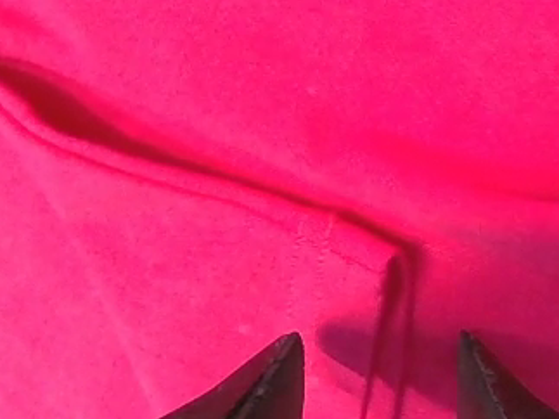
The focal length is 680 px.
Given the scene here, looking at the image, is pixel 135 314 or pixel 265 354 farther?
pixel 135 314

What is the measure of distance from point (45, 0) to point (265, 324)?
0.087m

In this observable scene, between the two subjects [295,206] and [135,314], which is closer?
[295,206]

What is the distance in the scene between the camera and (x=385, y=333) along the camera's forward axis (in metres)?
0.148

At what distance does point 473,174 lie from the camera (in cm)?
12.9

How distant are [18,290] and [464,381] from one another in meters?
0.138

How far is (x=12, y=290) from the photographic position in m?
0.211

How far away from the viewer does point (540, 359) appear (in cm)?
13.3

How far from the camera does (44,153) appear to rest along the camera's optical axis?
6.82 inches

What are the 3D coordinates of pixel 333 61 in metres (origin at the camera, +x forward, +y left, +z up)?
(0.135, -0.011, 0.029)

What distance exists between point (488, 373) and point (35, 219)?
133 millimetres

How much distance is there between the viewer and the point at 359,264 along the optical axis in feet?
0.469

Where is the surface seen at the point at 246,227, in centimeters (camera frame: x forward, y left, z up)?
(15.6, 0.7, -0.4)

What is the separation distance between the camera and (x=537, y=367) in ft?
0.439

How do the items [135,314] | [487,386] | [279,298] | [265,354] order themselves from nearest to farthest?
[487,386] < [265,354] < [279,298] < [135,314]

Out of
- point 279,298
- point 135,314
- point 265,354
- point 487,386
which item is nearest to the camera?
point 487,386

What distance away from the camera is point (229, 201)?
0.157 metres

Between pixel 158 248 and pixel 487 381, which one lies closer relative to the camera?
pixel 487 381

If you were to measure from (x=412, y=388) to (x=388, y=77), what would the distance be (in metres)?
0.070

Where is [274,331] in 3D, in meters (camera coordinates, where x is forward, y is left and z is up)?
(0.162, 0.001, -0.029)

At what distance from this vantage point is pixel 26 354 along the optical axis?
0.718ft

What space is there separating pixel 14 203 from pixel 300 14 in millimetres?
103
